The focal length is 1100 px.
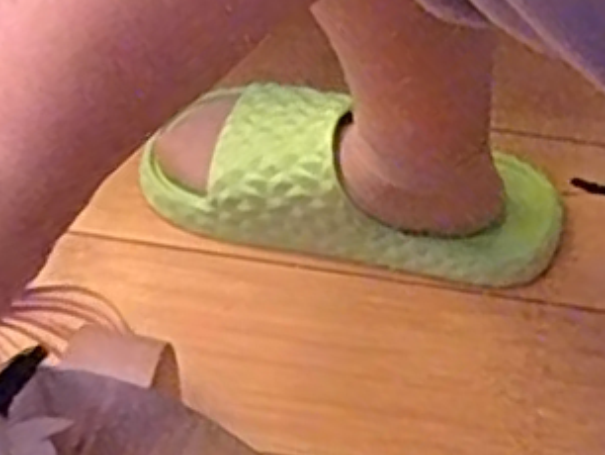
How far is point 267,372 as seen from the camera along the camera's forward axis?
0.690 metres

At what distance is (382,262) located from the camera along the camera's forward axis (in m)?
0.719

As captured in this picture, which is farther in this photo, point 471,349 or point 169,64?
point 471,349

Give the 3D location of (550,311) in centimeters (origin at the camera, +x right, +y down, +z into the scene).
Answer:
(16.0, 5.4, 71.8)

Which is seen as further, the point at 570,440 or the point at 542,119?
the point at 542,119

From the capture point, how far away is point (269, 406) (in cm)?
67.9

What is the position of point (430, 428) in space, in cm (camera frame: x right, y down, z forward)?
(7.8, 12.3, 68.1)

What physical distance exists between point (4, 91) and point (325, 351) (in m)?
0.457

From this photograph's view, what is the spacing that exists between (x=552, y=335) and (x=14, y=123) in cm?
50.8

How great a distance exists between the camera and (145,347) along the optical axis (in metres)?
0.405

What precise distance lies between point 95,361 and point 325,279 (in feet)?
1.099

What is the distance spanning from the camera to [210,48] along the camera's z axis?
29.3cm

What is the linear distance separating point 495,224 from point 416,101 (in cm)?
11.4

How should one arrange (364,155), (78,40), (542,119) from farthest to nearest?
(542,119) → (364,155) → (78,40)

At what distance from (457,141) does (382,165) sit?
47mm

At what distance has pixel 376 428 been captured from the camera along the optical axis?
2.223 feet

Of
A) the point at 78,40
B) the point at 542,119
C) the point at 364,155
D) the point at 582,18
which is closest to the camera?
the point at 78,40

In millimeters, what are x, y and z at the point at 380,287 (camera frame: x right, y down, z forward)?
(51, 39, 724)

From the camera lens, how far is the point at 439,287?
0.723 meters

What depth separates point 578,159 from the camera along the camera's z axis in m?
0.783

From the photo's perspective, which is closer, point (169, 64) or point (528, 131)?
point (169, 64)

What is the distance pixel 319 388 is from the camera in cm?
68.9

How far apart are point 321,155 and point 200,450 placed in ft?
1.091
